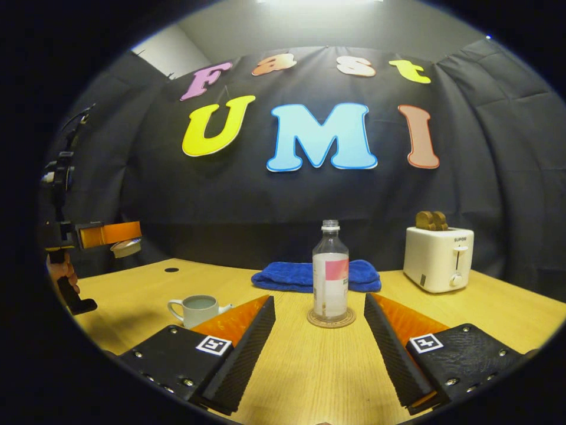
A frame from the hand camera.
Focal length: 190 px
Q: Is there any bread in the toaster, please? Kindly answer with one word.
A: Yes
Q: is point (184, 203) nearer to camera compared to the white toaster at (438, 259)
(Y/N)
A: N.
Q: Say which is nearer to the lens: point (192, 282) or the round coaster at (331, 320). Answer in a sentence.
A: Looking at point (192, 282) and the round coaster at (331, 320), what sits nearer the lens is the round coaster at (331, 320).
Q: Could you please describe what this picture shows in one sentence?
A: A two-fingered gripper reaches over a wooden table holding a bottle, a cup, a blue cloth and a toaster, with colourful letters on a dark backdrop behind.
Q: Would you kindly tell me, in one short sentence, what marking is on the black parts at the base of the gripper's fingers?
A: Each has a square black-and-white marker on it.
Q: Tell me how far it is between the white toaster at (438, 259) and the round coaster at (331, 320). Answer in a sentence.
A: From the white toaster at (438, 259) to the round coaster at (331, 320) it is 10.0 inches.
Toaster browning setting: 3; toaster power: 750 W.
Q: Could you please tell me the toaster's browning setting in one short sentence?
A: The toaster's browning setting is 3.
